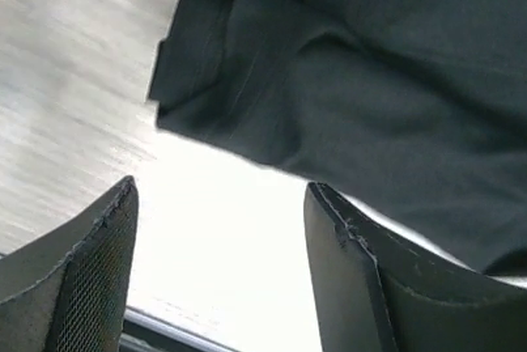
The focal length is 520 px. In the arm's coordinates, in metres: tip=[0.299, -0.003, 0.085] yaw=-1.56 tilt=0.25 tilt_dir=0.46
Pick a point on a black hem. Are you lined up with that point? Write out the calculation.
Black hem: at (249, 71)
Going straight down, the gripper lands at: (242, 87)
Gap right in the picture ≈ 0.002 m
Gap up in the picture ≈ 0.006 m
Picture right, in the arm's axes = (cos(yaw), sin(yaw)) = (cos(-1.56), sin(-1.56)) = (0.011, -1.000)
Picture up, in the arm's axes = (-sin(yaw), cos(yaw)) = (1.000, 0.011)
Move = gap right * picture right + gap up * picture up = 0.002 * (0.011, -1.000) + 0.006 * (1.000, 0.011) = (0.006, -0.002) m
Goal = tip + move = (0.299, -0.003) + (0.006, -0.002) = (0.305, -0.005) m
Length of the move = sqrt(0.006^2 + (-0.002)^2) = 0.006 m
Lined up (within 0.02 m)? 0.006 < 0.02, so yes
